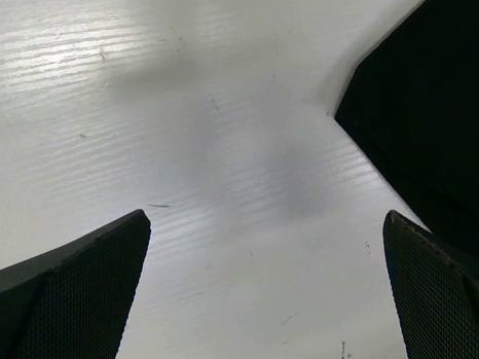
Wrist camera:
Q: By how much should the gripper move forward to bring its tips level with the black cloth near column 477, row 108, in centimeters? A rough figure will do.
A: 12
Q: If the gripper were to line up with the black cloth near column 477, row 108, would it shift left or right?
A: right
